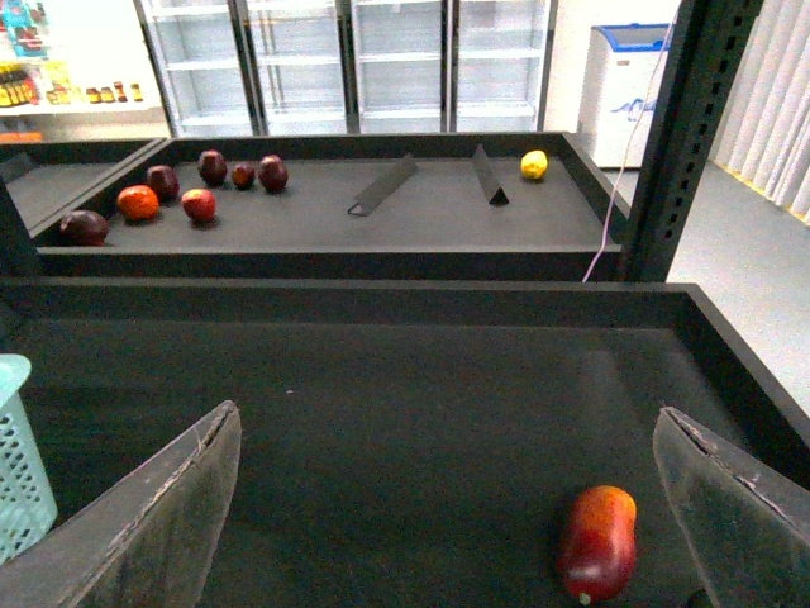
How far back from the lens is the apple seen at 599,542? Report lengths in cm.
44.7 cm.

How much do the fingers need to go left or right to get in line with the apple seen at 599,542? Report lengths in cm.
16.5 cm right.

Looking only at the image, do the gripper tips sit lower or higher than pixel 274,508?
Higher.

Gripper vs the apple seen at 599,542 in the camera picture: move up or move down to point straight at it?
Down.

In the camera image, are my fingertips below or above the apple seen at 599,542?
Above.

